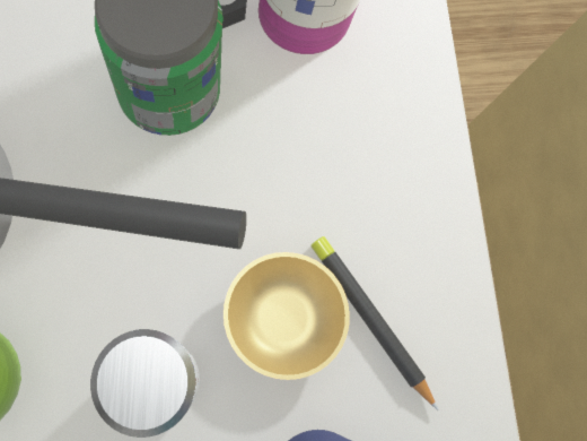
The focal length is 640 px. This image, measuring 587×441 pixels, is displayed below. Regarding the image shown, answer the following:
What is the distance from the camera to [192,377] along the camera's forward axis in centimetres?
31.7

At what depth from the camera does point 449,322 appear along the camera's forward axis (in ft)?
1.562

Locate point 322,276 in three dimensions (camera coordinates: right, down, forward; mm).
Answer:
(20, 39, 451)

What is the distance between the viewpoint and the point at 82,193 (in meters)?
0.356

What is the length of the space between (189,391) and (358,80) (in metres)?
0.296

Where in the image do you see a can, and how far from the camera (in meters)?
(143, 382), 0.311 meters

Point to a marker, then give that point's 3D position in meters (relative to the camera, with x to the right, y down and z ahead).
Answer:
(374, 319), at (0.056, 0.069, 0.457)

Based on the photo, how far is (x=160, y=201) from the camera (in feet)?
1.163

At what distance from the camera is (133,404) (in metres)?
0.308

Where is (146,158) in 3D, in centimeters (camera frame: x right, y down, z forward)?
(-11.2, -4.7, 47.6)

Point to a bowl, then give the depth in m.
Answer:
(286, 316), 0.458 m

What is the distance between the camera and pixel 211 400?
1.448 ft

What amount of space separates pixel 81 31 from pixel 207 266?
21.4 centimetres

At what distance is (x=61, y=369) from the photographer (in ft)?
1.419

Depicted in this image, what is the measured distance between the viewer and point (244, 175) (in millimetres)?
482

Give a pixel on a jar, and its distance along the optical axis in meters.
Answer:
(160,40), 0.368 meters

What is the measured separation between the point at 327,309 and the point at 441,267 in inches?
3.70
